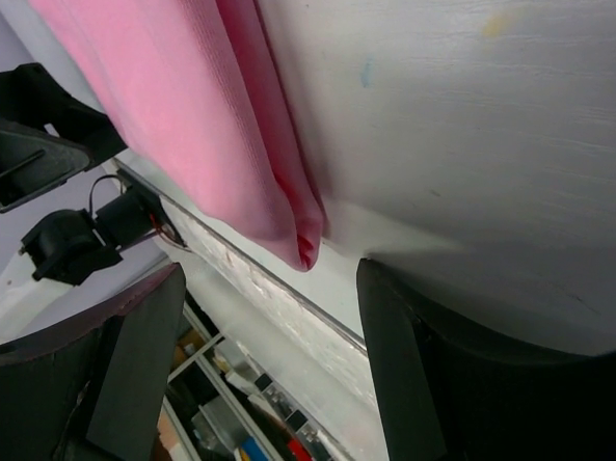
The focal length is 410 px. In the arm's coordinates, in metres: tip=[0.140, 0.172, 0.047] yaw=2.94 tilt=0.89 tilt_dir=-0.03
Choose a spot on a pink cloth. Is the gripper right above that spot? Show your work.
Pink cloth: pixel (164, 37)
Spot straight below the gripper: (293, 251)
Error right in the picture ≈ -0.051 m
Error up in the picture ≈ 0.065 m
Picture right, in the arm's axes = (cos(yaw), sin(yaw)) = (cos(2.94), sin(2.94)) = (-0.980, 0.200)
Picture up, in the arm's axes = (-sin(yaw), cos(yaw)) = (-0.200, -0.980)
Move = error right * picture right + error up * picture up = -0.051 * (-0.980, 0.200) + 0.065 * (-0.200, -0.980) = (0.037, -0.074) m
Target = tip + move = (0.140, 0.172) + (0.037, -0.074) = (0.177, 0.098) m
Length of the move = sqrt(0.037^2 + (-0.074)^2) = 0.083 m
Lined up (within 0.02 m)? 0.083 >= 0.02, so no
